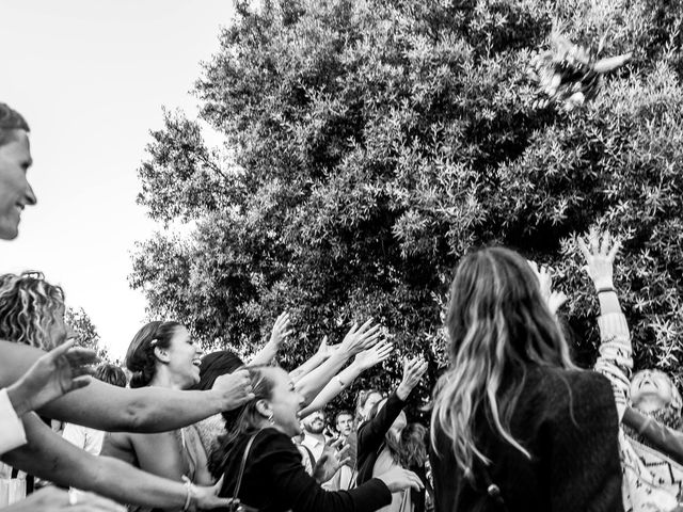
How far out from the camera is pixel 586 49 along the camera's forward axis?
9.76 meters

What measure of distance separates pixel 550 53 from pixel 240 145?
26.2ft

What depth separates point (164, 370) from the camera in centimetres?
411

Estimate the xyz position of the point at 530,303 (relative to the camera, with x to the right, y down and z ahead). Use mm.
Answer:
(596, 149, 2379)

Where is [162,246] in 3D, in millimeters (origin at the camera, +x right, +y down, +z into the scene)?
(-4146, -210, 17547)

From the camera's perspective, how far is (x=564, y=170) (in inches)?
444

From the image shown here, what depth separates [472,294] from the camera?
2.46 metres

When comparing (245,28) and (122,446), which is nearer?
(122,446)

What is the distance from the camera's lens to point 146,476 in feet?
8.98

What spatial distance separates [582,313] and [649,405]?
21.4 feet

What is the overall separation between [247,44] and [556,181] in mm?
8560

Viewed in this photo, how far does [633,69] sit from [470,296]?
38.3ft

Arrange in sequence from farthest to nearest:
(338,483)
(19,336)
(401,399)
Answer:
(338,483) → (401,399) → (19,336)

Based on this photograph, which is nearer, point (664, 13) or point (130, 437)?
point (130, 437)

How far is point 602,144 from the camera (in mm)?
11320

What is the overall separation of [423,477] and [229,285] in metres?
8.44

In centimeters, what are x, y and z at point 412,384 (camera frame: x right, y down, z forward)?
(49, 89, 523)

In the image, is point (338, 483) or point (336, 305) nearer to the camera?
point (338, 483)

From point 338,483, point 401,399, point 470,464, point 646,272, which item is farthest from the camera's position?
point 646,272

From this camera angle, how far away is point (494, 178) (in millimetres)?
12117

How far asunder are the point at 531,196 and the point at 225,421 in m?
8.22

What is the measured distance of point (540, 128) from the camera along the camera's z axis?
11.9 m

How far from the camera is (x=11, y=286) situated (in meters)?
3.41
